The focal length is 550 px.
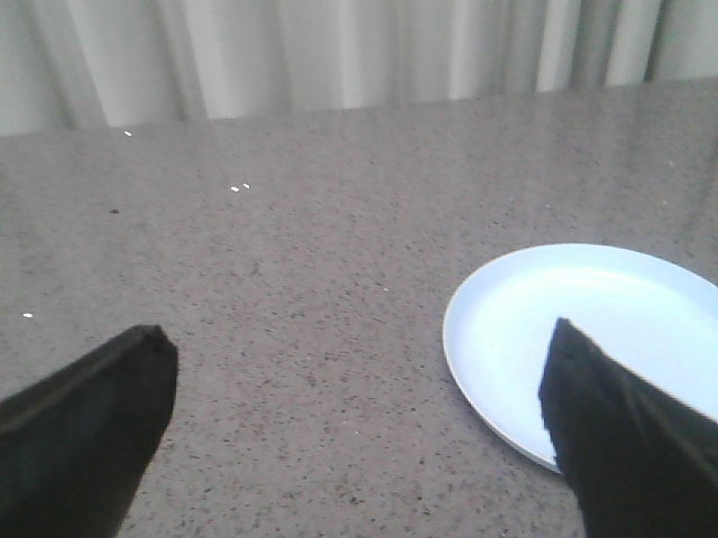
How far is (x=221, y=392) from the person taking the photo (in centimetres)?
34.0

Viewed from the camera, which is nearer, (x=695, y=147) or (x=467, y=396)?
(x=467, y=396)

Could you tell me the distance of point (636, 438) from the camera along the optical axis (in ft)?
0.249

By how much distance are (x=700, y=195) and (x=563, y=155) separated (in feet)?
0.406

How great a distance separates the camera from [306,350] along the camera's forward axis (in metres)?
0.362

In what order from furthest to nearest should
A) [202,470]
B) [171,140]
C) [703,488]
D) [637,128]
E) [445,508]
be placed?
1. [171,140]
2. [637,128]
3. [202,470]
4. [445,508]
5. [703,488]

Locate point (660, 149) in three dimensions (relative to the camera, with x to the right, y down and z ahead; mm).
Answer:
(289, -91, 535)

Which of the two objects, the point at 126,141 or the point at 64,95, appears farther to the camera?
the point at 64,95

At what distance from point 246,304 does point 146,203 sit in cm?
19.7

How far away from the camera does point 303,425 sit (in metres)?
0.316

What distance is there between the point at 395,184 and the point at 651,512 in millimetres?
462

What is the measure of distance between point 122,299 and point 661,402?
0.410 m

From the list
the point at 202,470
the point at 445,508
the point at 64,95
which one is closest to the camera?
the point at 445,508

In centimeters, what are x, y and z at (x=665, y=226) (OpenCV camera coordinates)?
(24.2, -1.4, 43.8)

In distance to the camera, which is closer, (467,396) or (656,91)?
(467,396)

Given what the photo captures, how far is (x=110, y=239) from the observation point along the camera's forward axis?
48.8 cm

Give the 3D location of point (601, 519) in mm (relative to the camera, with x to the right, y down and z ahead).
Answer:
(37, 42, 85)

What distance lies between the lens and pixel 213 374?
1.156ft

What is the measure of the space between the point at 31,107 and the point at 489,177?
1.868 ft

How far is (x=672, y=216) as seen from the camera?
44.8 centimetres

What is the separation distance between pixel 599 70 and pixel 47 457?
73.5cm

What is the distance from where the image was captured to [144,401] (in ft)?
0.302

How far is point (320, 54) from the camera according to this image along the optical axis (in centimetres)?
65.9
